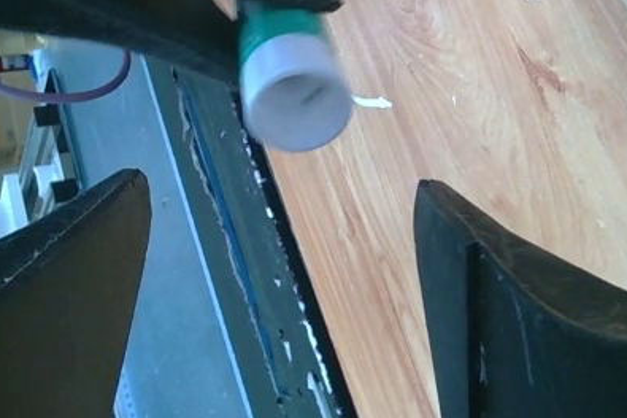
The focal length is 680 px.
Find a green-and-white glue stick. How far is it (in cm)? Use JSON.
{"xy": [291, 80], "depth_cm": 12.0}
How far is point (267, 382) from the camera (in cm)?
44.7
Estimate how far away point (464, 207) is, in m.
0.119
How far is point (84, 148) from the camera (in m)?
0.800
